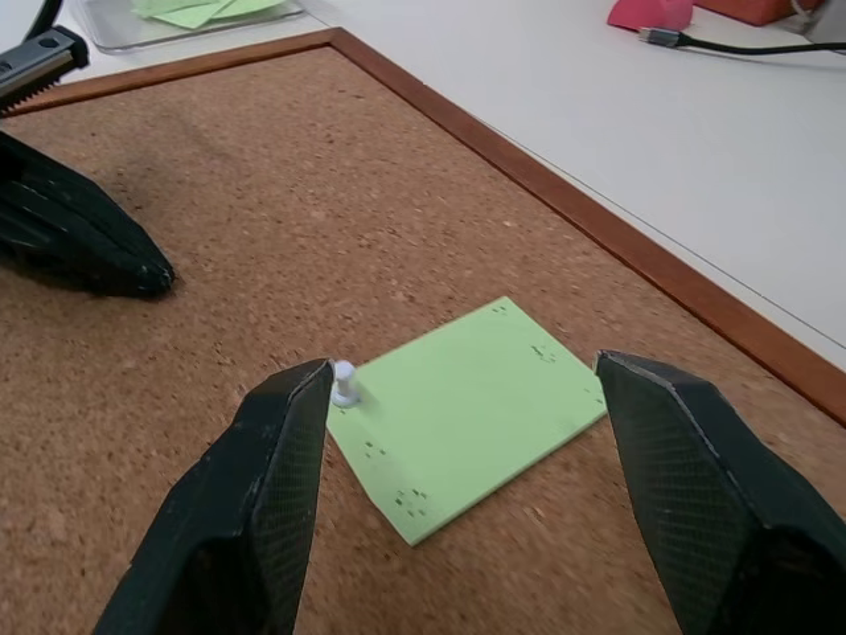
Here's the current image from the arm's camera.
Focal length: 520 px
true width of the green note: 51 mm.
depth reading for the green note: 147 mm.
